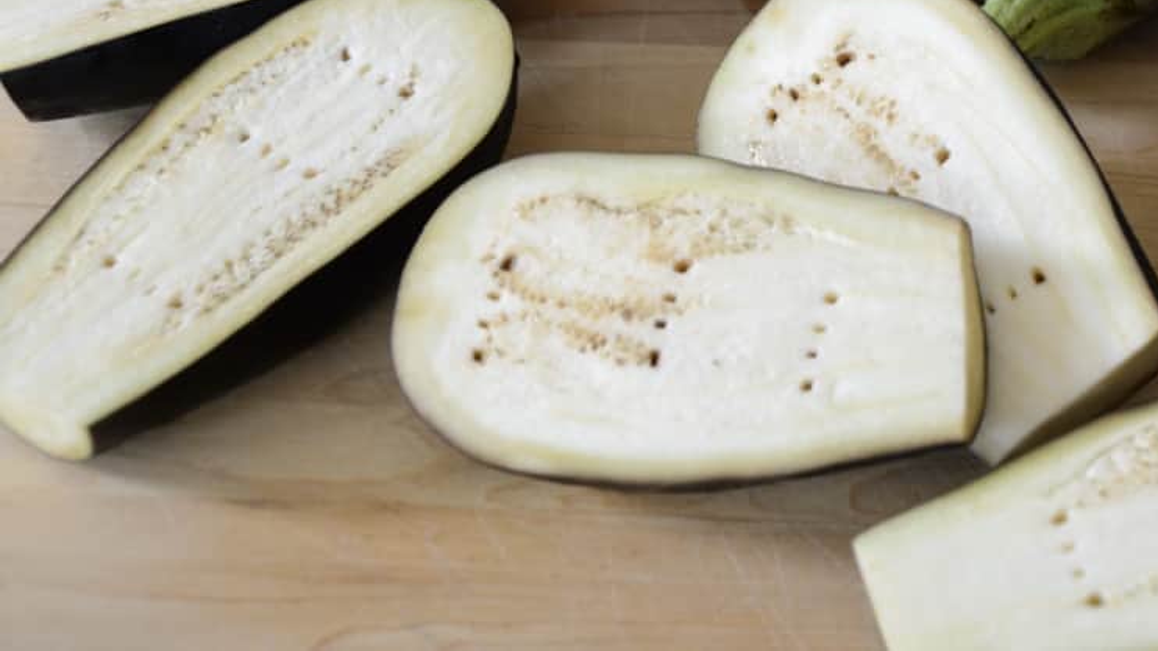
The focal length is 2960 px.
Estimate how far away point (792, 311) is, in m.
0.716
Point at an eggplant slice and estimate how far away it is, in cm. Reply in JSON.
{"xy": [684, 323], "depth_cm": 72.1}
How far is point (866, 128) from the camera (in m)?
0.767
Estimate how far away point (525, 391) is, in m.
0.717
